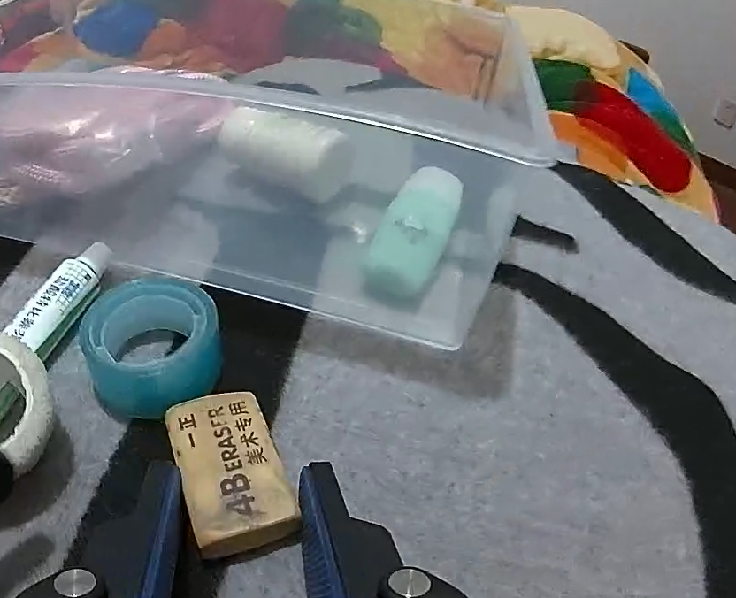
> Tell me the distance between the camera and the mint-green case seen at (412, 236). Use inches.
Approximately 5.7 in.
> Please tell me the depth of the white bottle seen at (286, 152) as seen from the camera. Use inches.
Approximately 5.2 in.
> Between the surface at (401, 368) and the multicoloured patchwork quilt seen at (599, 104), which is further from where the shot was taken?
The multicoloured patchwork quilt seen at (599, 104).
